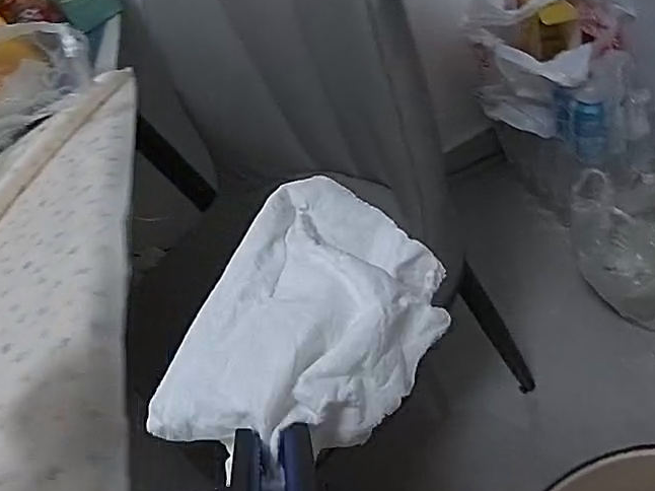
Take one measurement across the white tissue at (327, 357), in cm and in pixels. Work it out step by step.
True span ≈ 5.1 cm
Edge pixels: (213, 289), (400, 401)
Span in pixels = √((400 - 213)² + (401 - 289)²) = 218 px
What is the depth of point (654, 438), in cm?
76.7
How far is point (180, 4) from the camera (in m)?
0.78
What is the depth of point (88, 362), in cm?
31.3
